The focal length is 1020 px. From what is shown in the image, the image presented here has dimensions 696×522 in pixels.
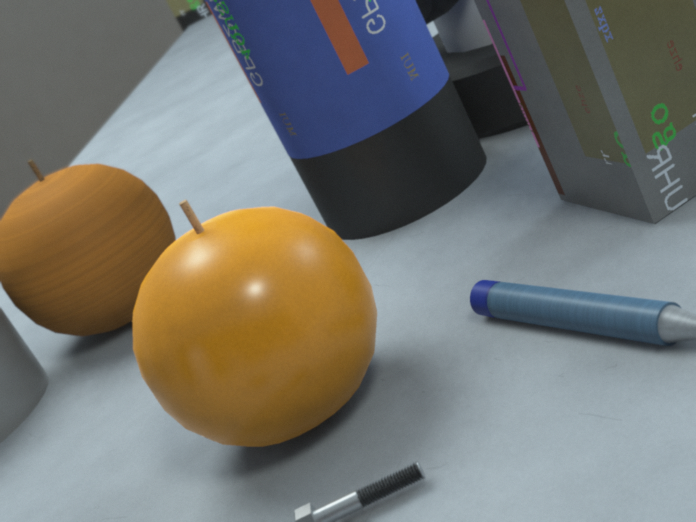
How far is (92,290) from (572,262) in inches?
8.27

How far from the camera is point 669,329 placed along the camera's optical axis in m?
0.250

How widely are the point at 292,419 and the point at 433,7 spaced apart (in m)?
0.222

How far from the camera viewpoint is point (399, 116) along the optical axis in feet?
1.299

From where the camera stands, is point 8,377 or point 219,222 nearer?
point 219,222

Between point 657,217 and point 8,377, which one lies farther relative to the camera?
point 8,377

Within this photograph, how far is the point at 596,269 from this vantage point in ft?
1.010

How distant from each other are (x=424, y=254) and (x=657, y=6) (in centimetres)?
12.4

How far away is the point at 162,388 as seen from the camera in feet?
0.922

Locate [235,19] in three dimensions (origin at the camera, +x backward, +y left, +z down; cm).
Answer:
(-38.9, 4.3, -9.2)

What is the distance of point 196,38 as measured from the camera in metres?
1.332

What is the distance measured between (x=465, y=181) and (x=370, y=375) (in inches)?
4.97

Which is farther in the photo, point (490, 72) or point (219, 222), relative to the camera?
point (490, 72)

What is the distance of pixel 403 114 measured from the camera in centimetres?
39.6

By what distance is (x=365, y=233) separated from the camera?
41.8 cm

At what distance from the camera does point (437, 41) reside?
0.507m

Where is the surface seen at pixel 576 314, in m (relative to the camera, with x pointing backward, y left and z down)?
(-0.274, -0.062, 0.014)

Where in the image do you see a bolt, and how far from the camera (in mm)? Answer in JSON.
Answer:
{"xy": [361, 496], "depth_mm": 253}
